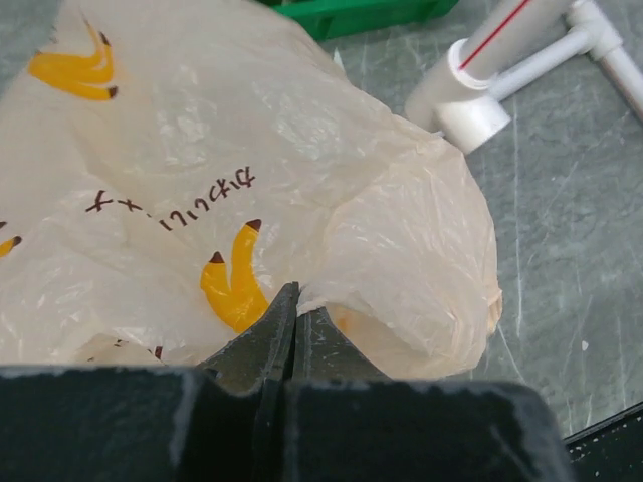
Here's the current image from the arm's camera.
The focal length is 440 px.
As far as I can tell, the surface at (383, 82) is 45 centimeters from the camera.
The estimated depth of the plastic bag near (198, 151) from the camera is 19 centimeters.
The segment joining the surface at (580, 272) and the plastic bag near (198, 151) has a length of 44 centimeters.
From where the picture was taken, the surface at (471, 374) is about 40 centimeters away.
As far as I can tell, the surface at (248, 358) is 8 centimeters from the camera.
